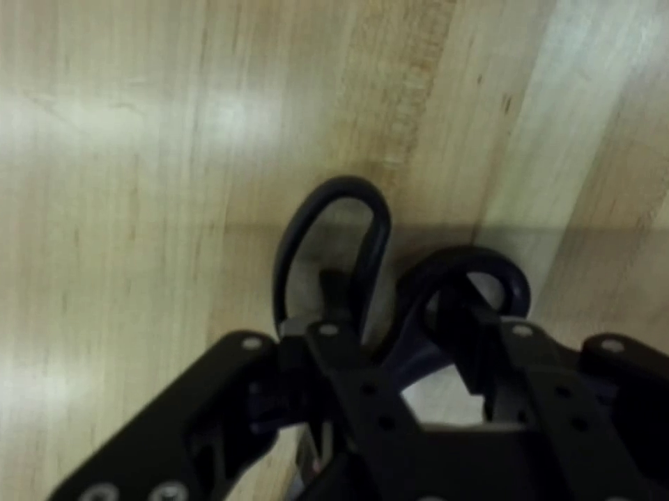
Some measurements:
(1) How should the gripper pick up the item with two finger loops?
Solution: Grip it firmly by the handles, keeping clear of the blades
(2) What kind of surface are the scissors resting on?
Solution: A wooden surface
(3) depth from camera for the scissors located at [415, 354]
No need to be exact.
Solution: 17 centimetres.
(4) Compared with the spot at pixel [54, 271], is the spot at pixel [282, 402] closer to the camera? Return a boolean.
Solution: True
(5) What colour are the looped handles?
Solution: Black
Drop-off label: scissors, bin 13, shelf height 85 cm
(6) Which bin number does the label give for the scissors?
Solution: 13
